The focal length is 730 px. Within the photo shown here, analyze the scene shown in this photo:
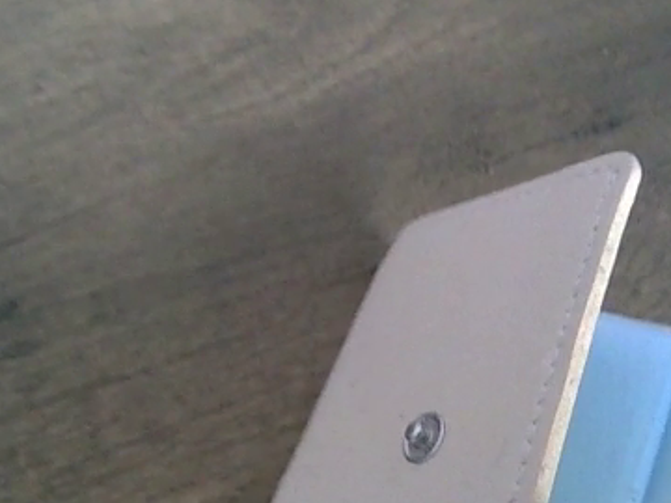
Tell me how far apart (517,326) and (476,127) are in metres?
0.10

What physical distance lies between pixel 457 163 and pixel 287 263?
0.06m

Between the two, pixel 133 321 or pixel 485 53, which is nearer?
pixel 133 321

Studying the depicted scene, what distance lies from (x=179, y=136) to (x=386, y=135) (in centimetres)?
5.4

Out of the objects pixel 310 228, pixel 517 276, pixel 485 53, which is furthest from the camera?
pixel 485 53

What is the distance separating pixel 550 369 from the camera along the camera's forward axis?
10.7 cm

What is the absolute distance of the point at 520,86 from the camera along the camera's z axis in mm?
212

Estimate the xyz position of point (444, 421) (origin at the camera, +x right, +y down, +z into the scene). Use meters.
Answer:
(0.018, 0.028, 0.120)

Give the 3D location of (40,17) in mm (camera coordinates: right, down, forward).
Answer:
(-74, -58, 182)

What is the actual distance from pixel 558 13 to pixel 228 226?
12.1 centimetres

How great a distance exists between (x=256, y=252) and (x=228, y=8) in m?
0.07

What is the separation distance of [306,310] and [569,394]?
82 mm

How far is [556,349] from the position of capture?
0.11 meters

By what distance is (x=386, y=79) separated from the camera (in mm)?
202

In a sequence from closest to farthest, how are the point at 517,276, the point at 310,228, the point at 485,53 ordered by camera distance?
the point at 517,276 → the point at 310,228 → the point at 485,53

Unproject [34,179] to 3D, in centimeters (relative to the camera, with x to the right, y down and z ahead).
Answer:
(-7.0, -1.7, 16.9)

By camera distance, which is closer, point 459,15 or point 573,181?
point 573,181

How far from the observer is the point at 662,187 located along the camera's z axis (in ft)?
0.70

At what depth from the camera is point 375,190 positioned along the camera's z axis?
0.19 meters

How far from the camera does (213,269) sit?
17.3 centimetres

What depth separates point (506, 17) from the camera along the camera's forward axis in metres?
0.22

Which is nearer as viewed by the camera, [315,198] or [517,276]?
[517,276]

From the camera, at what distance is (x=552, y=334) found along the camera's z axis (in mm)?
111
